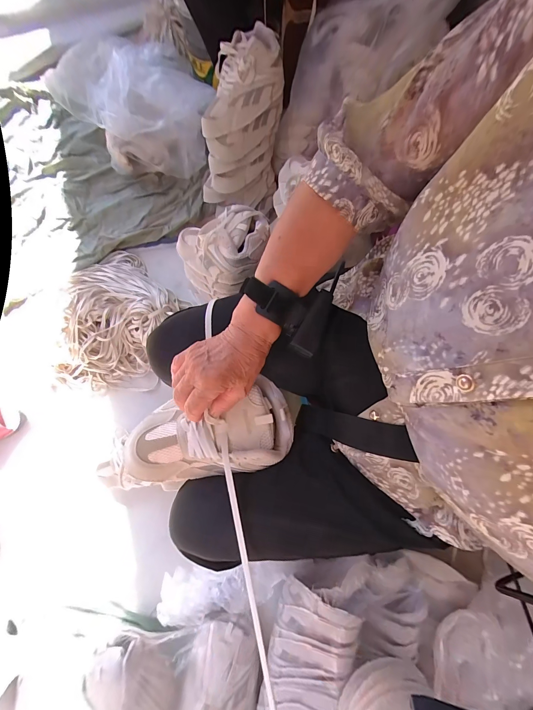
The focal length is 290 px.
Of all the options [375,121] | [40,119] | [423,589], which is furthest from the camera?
[40,119]

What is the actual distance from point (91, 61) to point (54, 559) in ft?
4.54

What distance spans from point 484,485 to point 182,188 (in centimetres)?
104.8

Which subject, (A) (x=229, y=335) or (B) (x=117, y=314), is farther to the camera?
(B) (x=117, y=314)

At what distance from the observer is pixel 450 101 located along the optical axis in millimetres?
178

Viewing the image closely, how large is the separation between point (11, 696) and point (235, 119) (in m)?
1.33

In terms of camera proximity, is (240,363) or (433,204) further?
(240,363)

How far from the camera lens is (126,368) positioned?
80.7 cm

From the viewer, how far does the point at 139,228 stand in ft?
2.93

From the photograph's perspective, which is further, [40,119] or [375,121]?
[40,119]

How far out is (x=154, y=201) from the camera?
89.6cm

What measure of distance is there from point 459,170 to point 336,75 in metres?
0.76

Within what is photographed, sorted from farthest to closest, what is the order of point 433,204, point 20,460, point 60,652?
point 20,460 → point 60,652 → point 433,204

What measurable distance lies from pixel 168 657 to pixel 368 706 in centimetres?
37.8

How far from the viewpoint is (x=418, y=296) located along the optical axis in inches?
7.87

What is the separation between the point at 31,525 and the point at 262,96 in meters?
1.21

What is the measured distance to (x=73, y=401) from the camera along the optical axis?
2.697 feet

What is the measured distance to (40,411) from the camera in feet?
2.71

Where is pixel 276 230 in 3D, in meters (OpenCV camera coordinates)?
(0.010, -0.120, 0.281)

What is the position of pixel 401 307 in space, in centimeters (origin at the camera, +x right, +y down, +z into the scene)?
(9.8, -3.5, 21.3)

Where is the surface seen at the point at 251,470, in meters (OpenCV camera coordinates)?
(-0.019, 0.148, 0.374)

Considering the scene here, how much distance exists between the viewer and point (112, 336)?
770 millimetres

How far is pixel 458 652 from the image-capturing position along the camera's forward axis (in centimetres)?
47.2
